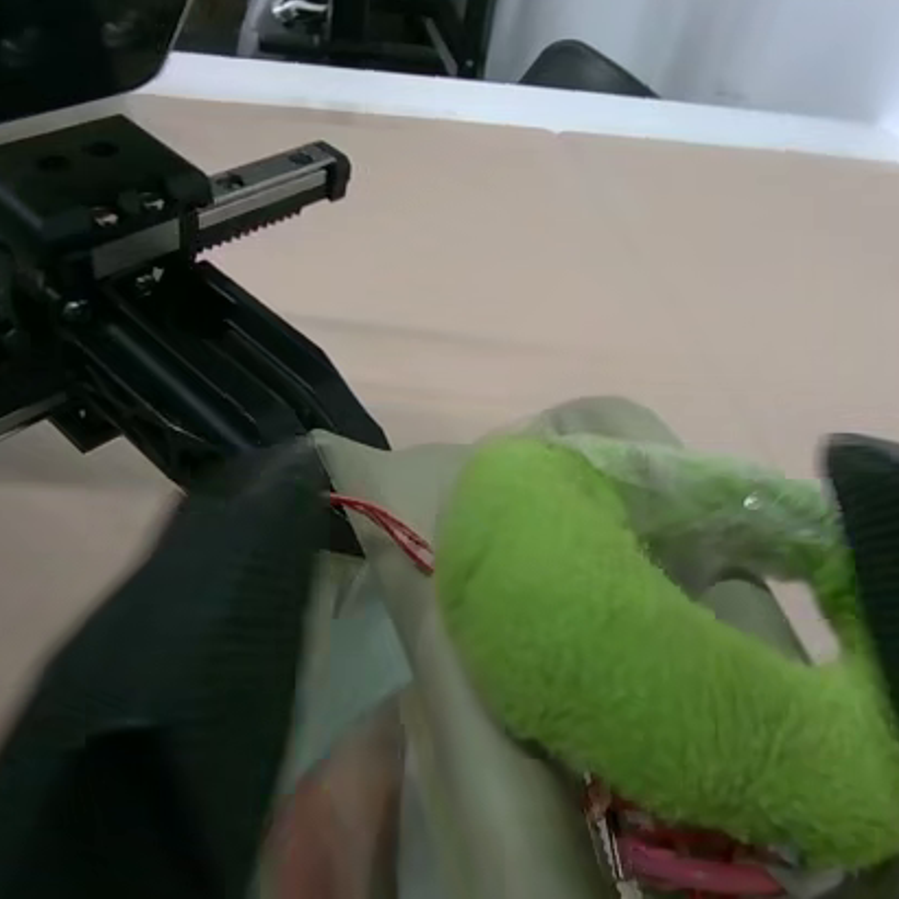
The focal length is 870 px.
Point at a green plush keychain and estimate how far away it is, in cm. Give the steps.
Pixel: (571, 536)
Edges: (438, 554), (884, 698)
Apparent size = sqrt((884 - 438)^2 + (698 - 554)^2) = 469 px
Real size ≈ 4.8 cm
Distance from the camera = focal length * real size / apparent size = 870 * 4.8 / 469 = 8.9 cm
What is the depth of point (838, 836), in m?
0.081
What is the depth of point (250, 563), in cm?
7.5
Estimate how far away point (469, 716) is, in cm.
9.6
